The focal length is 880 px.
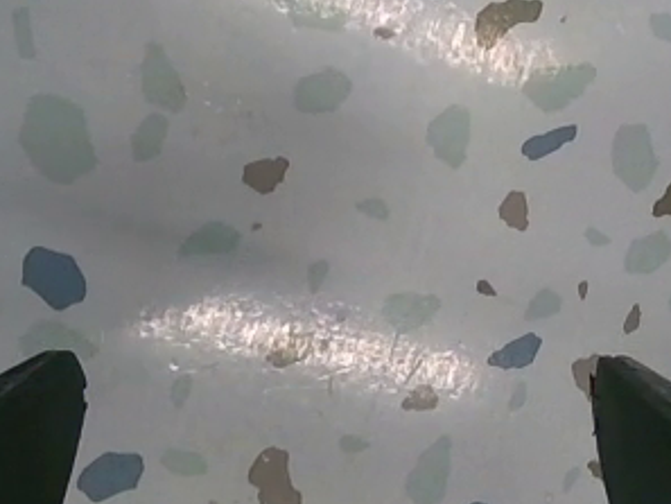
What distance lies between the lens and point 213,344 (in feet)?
0.707

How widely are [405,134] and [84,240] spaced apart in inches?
3.12

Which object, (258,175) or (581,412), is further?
(581,412)

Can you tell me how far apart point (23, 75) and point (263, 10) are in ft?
0.176

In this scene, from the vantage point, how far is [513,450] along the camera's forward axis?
24.7 centimetres

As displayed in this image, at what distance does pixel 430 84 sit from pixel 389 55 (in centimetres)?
1.3

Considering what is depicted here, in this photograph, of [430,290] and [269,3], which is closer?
[269,3]

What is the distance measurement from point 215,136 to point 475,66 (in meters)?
0.066

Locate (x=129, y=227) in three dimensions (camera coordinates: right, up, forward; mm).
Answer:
(-47, 6, 203)

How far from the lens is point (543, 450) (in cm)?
24.9

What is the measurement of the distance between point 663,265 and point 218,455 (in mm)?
133

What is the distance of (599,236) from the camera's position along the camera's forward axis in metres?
0.237

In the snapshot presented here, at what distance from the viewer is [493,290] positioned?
0.232 meters

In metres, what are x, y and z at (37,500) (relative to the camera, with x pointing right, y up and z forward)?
(-0.043, -0.036, 0.130)

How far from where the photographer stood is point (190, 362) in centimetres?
21.5

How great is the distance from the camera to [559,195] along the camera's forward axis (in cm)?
23.1

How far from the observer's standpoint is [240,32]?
7.82 inches

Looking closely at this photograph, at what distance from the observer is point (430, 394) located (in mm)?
235

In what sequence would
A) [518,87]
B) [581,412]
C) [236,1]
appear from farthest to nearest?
1. [581,412]
2. [518,87]
3. [236,1]

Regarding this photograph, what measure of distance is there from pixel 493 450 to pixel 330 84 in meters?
0.111

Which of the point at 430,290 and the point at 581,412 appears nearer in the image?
the point at 430,290

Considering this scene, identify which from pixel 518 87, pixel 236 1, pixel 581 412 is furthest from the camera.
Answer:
pixel 581 412

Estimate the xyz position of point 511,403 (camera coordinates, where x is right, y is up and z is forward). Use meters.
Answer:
(0.049, -0.042, 0.243)
